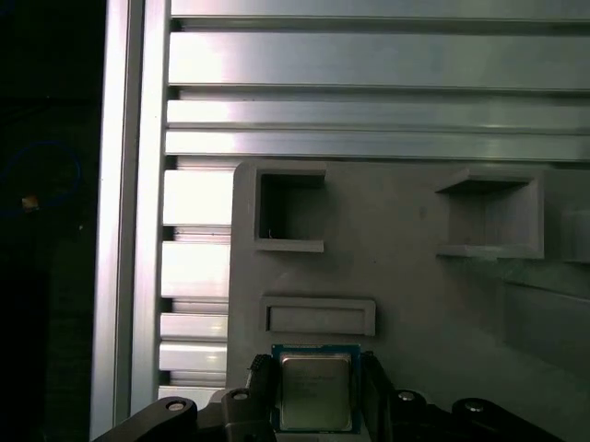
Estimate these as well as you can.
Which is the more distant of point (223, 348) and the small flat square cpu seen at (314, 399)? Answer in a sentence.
Point (223, 348) is the farther one.
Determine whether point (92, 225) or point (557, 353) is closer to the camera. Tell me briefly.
Looks like point (557, 353).
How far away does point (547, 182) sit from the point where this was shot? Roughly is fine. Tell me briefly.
Around 19 cm.
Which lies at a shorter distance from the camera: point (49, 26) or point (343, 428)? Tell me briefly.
Point (343, 428), by the look of it.
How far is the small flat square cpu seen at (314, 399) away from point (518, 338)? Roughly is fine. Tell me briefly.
roughly 11 cm
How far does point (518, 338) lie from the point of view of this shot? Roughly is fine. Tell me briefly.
Maybe 18 cm.
